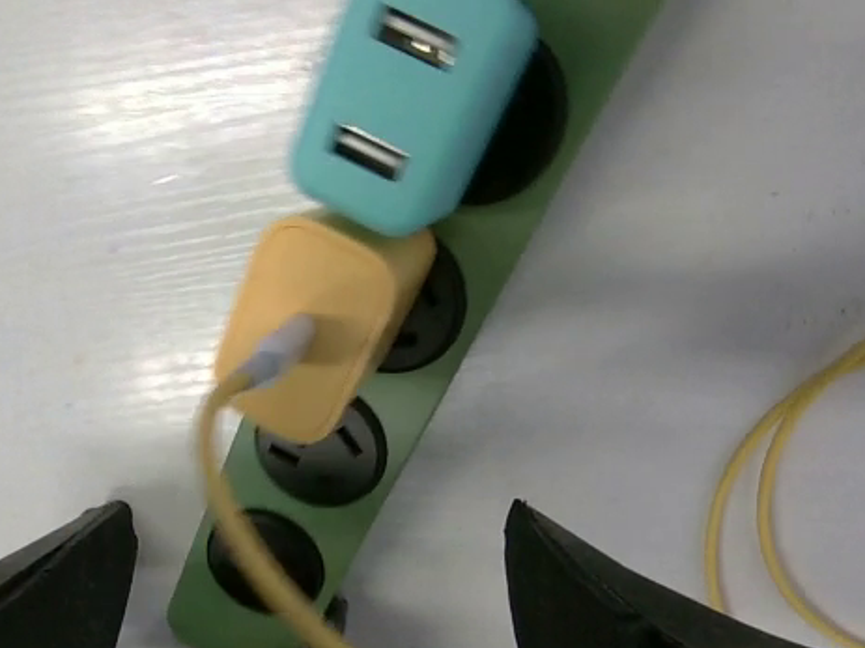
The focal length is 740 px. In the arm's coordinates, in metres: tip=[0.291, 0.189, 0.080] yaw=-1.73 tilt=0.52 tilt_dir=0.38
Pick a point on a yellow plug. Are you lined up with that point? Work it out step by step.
Yellow plug: pixel (320, 266)
Spot straight below the gripper: (371, 433)
Offset right in the image: about 0.002 m
Offset up in the image: about 0.052 m
Image right, in the arm's axes = (cos(yaw), sin(yaw)) = (cos(-1.73), sin(-1.73)) = (-0.159, -0.987)
Image up, in the arm's axes = (-sin(yaw), cos(yaw)) = (0.987, -0.159)
Move = offset right * image right + offset up * image up = 0.002 * (-0.159, -0.987) + 0.052 * (0.987, -0.159) = (0.051, -0.010) m
Target = tip + move = (0.291, 0.189) + (0.051, -0.010) = (0.342, 0.179) m
Length of the move = sqrt(0.051^2 + (-0.010)^2) = 0.052 m
Lined up (within 0.02 m)? 0.052 >= 0.02, so no
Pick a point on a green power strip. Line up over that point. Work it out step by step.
Green power strip: pixel (595, 27)
Spot straight below the gripper: (371, 433)
Offset right in the image: about 0.043 m
Offset up in the image: about 0.091 m
Image right, in the arm's axes = (cos(yaw), sin(yaw)) = (cos(-1.73), sin(-1.73)) = (-0.159, -0.987)
Image up, in the arm's axes = (-sin(yaw), cos(yaw)) = (0.987, -0.159)
Move = offset right * image right + offset up * image up = 0.043 * (-0.159, -0.987) + 0.091 * (0.987, -0.159) = (0.083, -0.057) m
Target = tip + move = (0.291, 0.189) + (0.083, -0.057) = (0.374, 0.132) m
Length of the move = sqrt(0.083^2 + (-0.057)^2) = 0.101 m
Already lined up (within 0.02 m)? 0.101 >= 0.02, so no
